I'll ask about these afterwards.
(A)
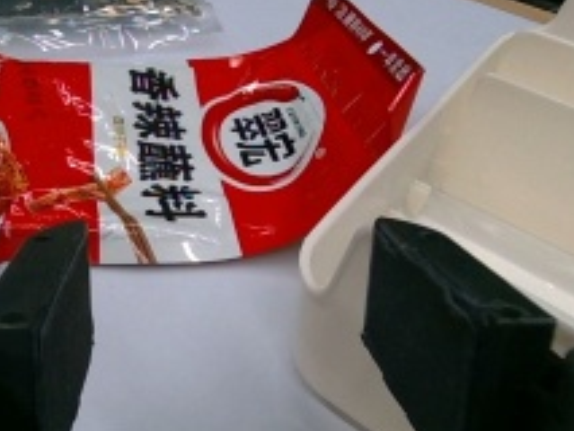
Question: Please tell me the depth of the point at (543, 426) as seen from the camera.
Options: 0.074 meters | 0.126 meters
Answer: 0.074 meters

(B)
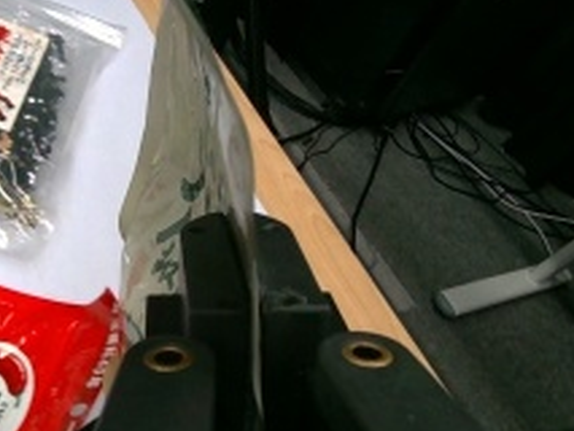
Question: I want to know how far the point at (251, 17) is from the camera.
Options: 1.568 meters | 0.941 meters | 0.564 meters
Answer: 1.568 meters

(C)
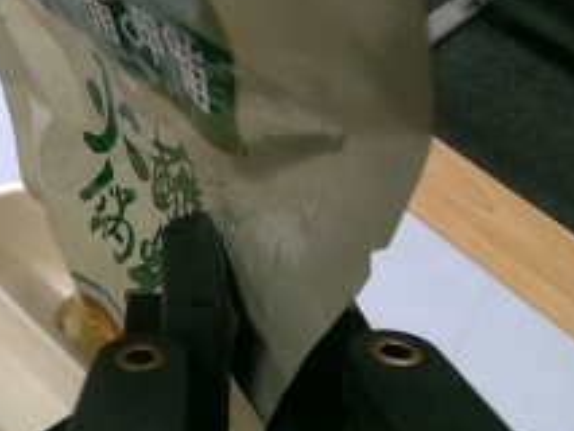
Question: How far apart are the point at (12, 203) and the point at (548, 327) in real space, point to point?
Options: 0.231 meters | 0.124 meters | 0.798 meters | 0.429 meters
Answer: 0.231 meters

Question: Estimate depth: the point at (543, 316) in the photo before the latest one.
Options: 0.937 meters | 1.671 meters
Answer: 1.671 meters

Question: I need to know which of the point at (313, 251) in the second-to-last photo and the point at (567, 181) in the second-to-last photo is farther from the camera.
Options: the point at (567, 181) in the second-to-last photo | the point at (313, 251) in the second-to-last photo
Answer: the point at (567, 181) in the second-to-last photo

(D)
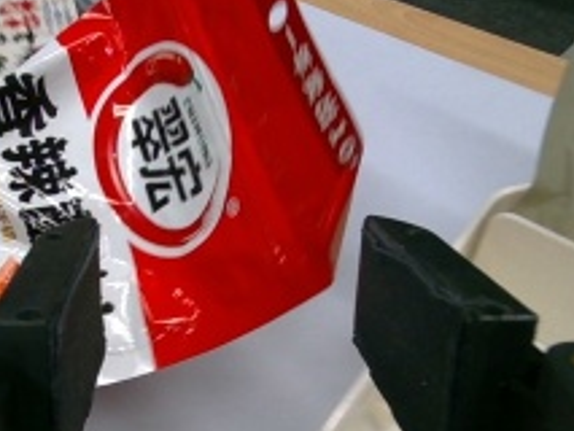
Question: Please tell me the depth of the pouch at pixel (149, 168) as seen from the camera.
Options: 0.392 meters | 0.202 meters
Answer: 0.202 meters

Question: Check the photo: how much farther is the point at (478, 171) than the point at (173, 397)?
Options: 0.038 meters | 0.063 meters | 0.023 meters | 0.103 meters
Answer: 0.103 meters

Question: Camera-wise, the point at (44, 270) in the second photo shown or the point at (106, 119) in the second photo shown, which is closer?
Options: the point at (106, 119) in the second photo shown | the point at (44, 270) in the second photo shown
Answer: the point at (44, 270) in the second photo shown

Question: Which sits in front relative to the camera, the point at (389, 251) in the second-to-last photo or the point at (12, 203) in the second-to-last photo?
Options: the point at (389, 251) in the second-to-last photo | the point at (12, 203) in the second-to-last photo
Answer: the point at (12, 203) in the second-to-last photo

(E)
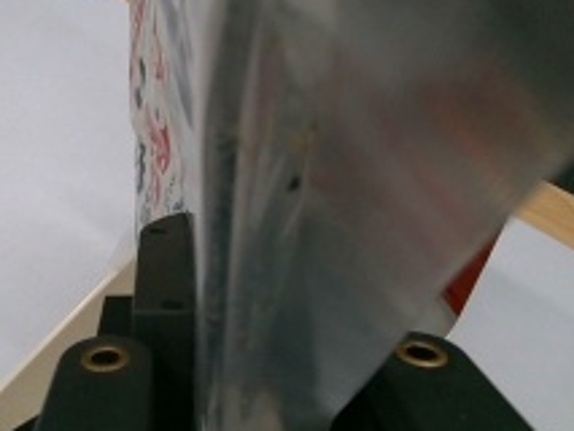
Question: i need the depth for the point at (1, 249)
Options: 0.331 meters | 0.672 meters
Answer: 0.331 meters

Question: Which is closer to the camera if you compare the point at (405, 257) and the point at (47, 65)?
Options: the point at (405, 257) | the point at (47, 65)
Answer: the point at (405, 257)

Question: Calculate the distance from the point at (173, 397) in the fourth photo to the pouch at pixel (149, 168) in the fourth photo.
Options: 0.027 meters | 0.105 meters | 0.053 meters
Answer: 0.105 meters

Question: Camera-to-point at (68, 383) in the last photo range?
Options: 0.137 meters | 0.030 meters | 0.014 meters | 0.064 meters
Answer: 0.064 meters

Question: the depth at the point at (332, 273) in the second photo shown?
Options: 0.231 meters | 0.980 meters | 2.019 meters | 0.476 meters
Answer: 0.476 meters

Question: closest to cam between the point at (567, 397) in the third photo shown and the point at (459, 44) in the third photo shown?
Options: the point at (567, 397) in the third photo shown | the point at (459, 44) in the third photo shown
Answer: the point at (567, 397) in the third photo shown

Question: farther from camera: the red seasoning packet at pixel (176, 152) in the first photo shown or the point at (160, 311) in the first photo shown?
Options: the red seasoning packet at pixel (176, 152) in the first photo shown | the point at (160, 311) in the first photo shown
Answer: the red seasoning packet at pixel (176, 152) in the first photo shown

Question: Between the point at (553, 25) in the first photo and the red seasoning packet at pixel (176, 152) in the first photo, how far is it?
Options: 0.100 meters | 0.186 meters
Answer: 0.186 meters

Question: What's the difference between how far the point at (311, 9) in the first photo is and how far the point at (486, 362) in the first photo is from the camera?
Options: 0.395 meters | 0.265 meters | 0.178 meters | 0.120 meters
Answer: 0.265 meters

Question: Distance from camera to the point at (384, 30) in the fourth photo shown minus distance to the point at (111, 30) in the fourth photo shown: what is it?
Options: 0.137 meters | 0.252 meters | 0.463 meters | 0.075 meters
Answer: 0.252 meters

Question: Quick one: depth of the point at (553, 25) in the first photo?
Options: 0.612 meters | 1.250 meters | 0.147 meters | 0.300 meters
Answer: 0.300 meters

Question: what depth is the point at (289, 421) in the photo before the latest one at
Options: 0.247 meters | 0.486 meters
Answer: 0.247 meters

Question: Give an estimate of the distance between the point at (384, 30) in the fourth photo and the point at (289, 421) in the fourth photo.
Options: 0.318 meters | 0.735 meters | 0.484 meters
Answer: 0.318 meters

